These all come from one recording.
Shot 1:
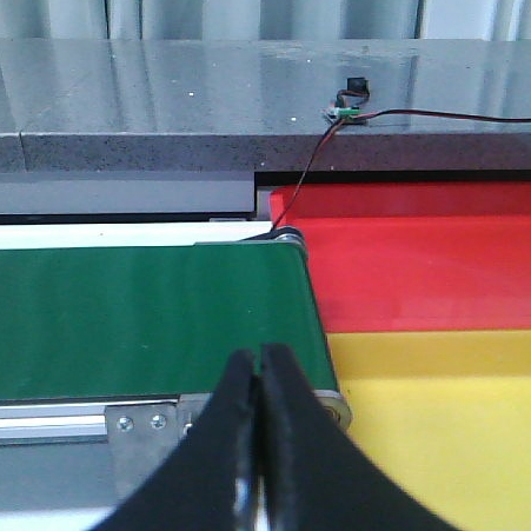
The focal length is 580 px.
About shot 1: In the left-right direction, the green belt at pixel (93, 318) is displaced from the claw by 95 mm left.
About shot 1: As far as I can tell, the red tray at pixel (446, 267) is 516 mm from the camera.
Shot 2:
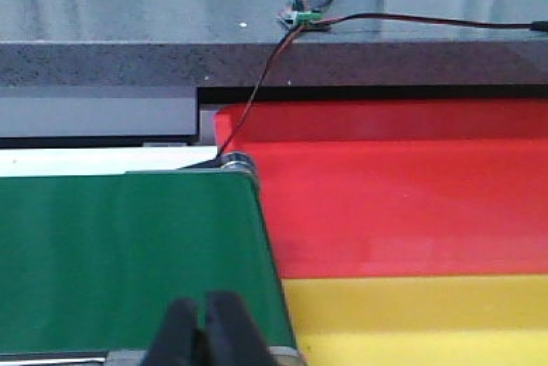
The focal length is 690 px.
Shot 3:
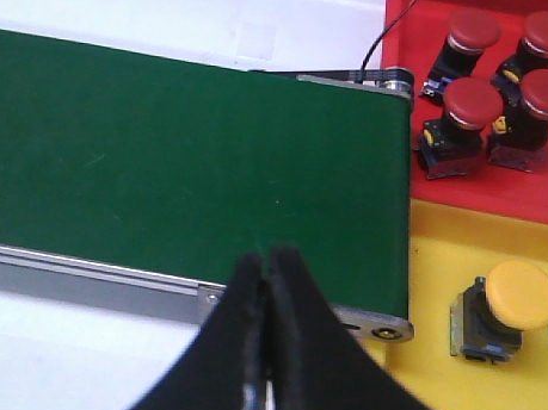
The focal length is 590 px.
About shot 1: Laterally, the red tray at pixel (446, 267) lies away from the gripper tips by 165 mm right.
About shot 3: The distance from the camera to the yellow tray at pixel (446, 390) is 346 mm.
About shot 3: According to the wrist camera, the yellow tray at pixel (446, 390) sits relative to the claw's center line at 189 mm down.
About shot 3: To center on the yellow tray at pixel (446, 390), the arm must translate right.
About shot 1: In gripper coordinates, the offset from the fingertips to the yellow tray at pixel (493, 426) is 137 mm right, 155 mm down and 186 mm forward.
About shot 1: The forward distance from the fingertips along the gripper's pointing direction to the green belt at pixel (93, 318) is 191 mm.
